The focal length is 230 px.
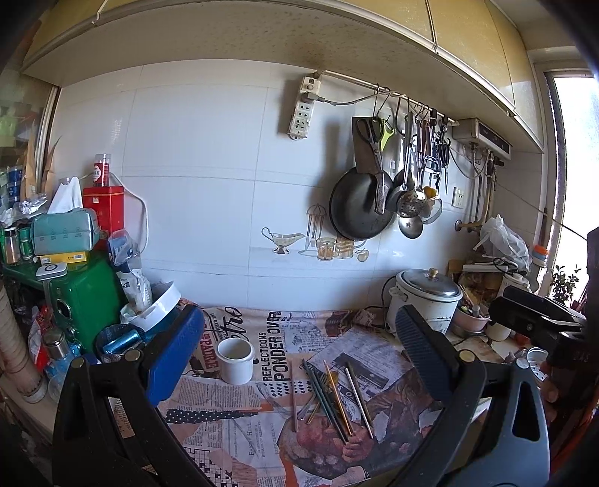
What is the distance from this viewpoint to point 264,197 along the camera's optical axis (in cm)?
65.7

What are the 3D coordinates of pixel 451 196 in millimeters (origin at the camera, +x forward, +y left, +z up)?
(802, -637, 189)

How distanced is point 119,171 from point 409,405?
3.434 ft

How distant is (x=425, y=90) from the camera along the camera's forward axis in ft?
1.754

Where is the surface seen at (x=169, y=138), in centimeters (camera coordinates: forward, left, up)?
(54.6, 38.3, 30.2)

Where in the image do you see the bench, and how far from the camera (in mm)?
(243, 431), 336 mm

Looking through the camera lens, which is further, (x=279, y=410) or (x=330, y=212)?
(x=330, y=212)

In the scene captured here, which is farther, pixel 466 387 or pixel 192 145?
pixel 192 145

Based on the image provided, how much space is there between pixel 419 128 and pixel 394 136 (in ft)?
0.311

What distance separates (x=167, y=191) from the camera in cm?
58.6

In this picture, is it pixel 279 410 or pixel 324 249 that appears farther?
pixel 324 249

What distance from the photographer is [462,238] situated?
0.882 m

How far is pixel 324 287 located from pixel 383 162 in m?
0.469

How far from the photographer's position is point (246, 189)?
0.639 m

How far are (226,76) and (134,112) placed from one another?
1.017ft

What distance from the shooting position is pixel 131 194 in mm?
556

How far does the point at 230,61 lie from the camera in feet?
1.701

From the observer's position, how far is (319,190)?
68.6 centimetres
